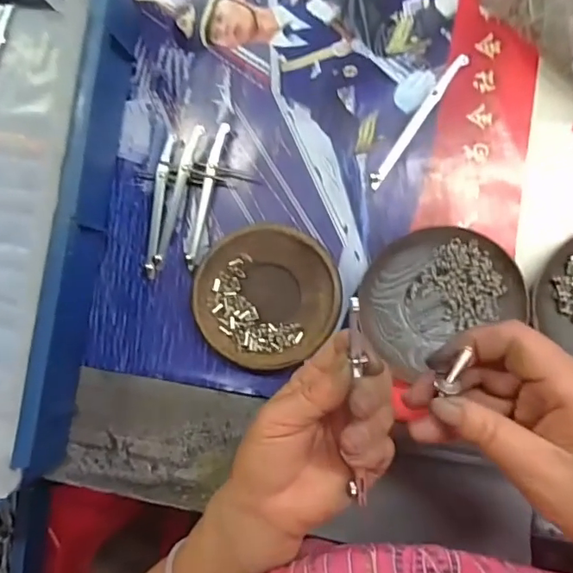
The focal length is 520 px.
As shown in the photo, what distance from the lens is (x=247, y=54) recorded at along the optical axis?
0.428 meters

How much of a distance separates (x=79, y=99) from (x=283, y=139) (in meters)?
0.155

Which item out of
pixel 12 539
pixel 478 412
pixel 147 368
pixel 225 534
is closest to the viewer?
pixel 478 412

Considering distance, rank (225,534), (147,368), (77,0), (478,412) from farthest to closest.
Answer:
1. (147,368)
2. (77,0)
3. (225,534)
4. (478,412)

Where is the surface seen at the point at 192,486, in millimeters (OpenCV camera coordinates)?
(-76, 162, 419)

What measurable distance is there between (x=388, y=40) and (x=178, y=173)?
0.199 metres

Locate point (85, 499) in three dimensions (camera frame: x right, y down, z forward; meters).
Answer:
(-0.253, 0.267, 0.646)

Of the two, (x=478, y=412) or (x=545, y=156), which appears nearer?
(x=478, y=412)

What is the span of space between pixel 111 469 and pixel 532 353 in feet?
1.132

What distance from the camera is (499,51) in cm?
39.4

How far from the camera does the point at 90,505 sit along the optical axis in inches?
25.69

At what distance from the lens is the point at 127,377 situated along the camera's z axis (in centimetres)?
42.9

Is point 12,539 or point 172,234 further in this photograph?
point 12,539

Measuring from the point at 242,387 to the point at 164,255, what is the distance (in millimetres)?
126

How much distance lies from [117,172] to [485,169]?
29.9 cm

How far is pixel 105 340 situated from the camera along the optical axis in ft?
1.429

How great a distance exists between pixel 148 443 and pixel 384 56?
1.204ft

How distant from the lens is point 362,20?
0.413 m

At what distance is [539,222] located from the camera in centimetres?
38.5

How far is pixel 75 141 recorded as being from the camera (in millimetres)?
373

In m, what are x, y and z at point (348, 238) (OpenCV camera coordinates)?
(0.049, -0.038, 0.406)

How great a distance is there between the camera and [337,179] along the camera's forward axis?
1.348ft
